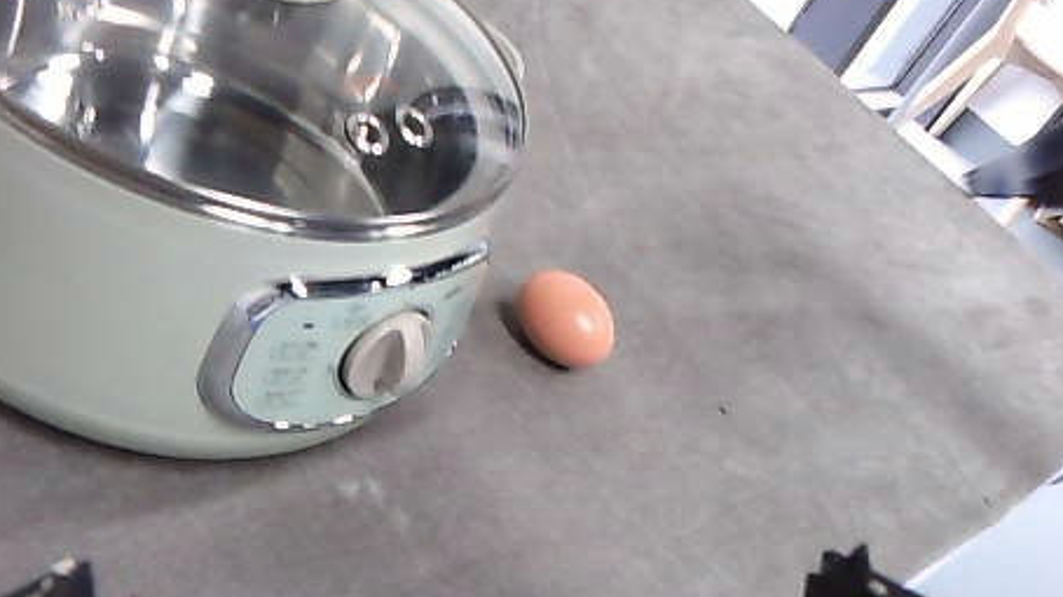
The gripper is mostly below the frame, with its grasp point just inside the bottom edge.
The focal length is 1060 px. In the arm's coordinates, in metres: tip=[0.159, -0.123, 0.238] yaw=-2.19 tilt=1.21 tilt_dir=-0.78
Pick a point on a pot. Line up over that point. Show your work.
Pot: at (169, 235)
Going straight down, the gripper lands: below the picture
Offset right in the picture ≈ -0.051 m
Offset up in the picture ≈ 0.188 m
Picture right, in the arm's axes = (cos(yaw), sin(yaw)) = (cos(-2.19), sin(-2.19)) = (-0.580, -0.814)
Picture up, in the arm's axes = (-sin(yaw), cos(yaw)) = (0.814, -0.580)
Move = offset right × picture right + offset up × picture up = -0.051 × (-0.580, -0.814) + 0.188 × (0.814, -0.580) = (0.183, -0.068) m
Goal = tip + move = (0.159, -0.123) + (0.183, -0.068) = (0.342, -0.191) m
Length of the move = √(0.183² + (-0.068)²) = 0.195 m
Lined up to begin with (within 0.02 m)? 0.195 ≥ 0.02, so no
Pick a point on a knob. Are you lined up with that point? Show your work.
Knob: at (382, 364)
Going straight down, the gripper lands: below the picture
Offset right in the picture ≈ 0.033 m
Offset up in the picture ≈ 0.212 m
Picture right, in the arm's axes = (cos(yaw), sin(yaw)) = (cos(-2.19), sin(-2.19)) = (-0.580, -0.814)
Picture up, in the arm's axes = (-sin(yaw), cos(yaw)) = (0.814, -0.580)
Move = offset right × picture right + offset up × picture up = 0.033 × (-0.580, -0.814) + 0.212 × (0.814, -0.580) = (0.153, -0.150) m
Goal = tip + move = (0.159, -0.123) + (0.153, -0.150) = (0.312, -0.273) m
Length of the move = √(0.153² + (-0.150)²) = 0.214 m
Lined up (within 0.02 m)? 0.214 ≥ 0.02, so no
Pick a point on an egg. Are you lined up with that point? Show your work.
Egg: at (565, 317)
Going straight down, the gripper lands: below the picture
Offset right in the picture ≈ 0.144 m
Offset up in the picture ≈ 0.343 m
Picture right, in the arm's axes = (cos(yaw), sin(yaw)) = (cos(-2.19), sin(-2.19)) = (-0.580, -0.814)
Picture up, in the arm's axes = (-sin(yaw), cos(yaw)) = (0.814, -0.580)
Move = offset right × picture right + offset up × picture up = 0.144 × (-0.580, -0.814) + 0.343 × (0.814, -0.580) = (0.196, -0.316) m
Goal = tip + move = (0.159, -0.123) + (0.196, -0.316) = (0.355, -0.439) m
Length of the move = √(0.196² + (-0.316)²) = 0.372 m
Lined up (within 0.02 m)? 0.372 ≥ 0.02, so no
